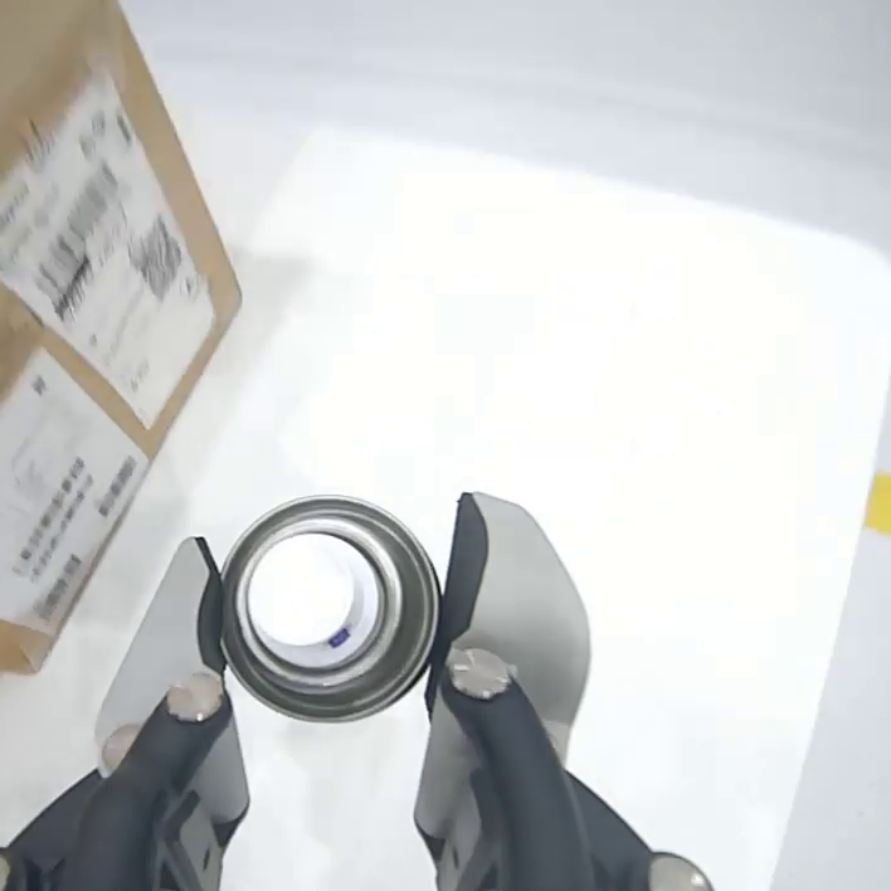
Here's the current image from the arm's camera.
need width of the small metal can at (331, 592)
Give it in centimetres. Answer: approx. 3.8 cm
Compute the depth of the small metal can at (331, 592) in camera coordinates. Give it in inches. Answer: approx. 4.0 in
